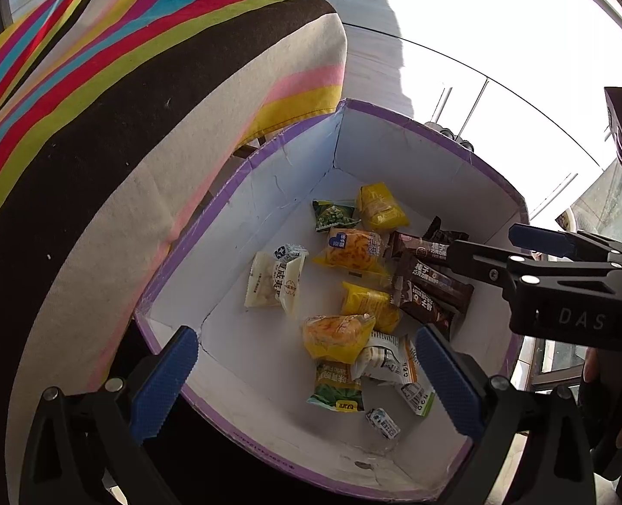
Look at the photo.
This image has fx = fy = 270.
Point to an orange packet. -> (352, 251)
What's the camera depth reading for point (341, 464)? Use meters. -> 0.150 metres
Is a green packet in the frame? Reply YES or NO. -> YES
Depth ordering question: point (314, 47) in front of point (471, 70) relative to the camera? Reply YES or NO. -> YES
